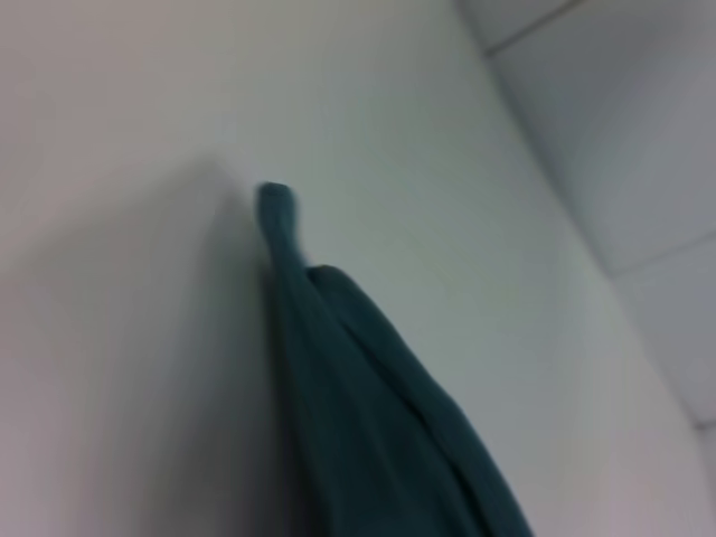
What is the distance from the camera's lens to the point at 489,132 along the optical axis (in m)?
0.74

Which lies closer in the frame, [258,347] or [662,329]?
[258,347]

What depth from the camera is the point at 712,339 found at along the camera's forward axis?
106.7 centimetres

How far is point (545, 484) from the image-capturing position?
0.50 meters

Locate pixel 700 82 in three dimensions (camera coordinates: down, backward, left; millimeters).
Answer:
(-232, -833, -424)

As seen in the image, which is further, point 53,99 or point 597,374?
point 597,374

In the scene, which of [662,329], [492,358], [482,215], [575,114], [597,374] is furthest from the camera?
[662,329]

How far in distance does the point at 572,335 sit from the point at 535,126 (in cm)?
32.1

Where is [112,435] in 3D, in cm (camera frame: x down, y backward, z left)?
(5.0, -21.3, 7.4)

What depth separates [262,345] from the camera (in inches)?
11.35

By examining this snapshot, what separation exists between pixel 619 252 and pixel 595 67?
281 mm

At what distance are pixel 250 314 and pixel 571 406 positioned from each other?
16.76 inches

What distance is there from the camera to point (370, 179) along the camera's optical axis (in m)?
0.45

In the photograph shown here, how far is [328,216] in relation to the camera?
0.38 m

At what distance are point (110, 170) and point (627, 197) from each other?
83.4cm

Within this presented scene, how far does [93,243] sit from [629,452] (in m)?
0.66

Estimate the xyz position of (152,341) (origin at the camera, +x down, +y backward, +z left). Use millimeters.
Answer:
(24, -240, 69)

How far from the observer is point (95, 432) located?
20.8cm

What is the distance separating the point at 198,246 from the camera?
0.917 feet

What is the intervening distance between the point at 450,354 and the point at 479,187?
244 mm

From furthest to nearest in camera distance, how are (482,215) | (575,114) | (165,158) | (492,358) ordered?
(575,114) > (482,215) > (492,358) > (165,158)

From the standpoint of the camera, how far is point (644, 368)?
3.188 ft

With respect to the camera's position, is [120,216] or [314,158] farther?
[314,158]
